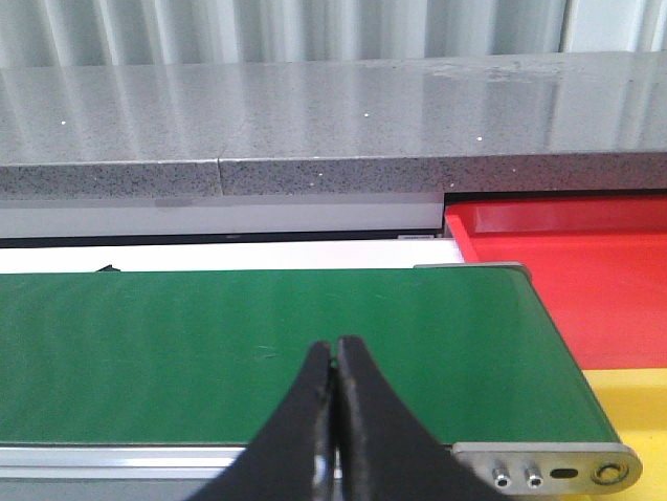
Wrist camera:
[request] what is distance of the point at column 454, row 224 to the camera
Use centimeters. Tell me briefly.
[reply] Estimated at 50.7 centimetres.
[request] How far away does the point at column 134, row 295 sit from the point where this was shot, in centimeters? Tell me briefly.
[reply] Looks like 34.0 centimetres.
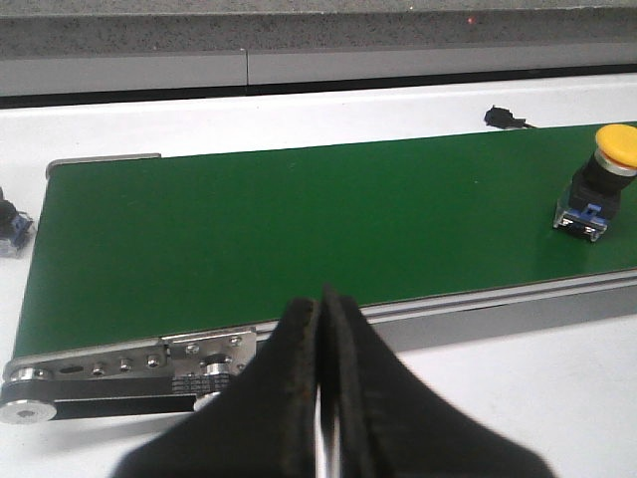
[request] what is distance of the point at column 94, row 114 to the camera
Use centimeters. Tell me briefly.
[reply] Estimated at 49.9 centimetres.
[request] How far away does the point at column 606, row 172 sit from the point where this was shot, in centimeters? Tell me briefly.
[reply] Looks like 31.6 centimetres.
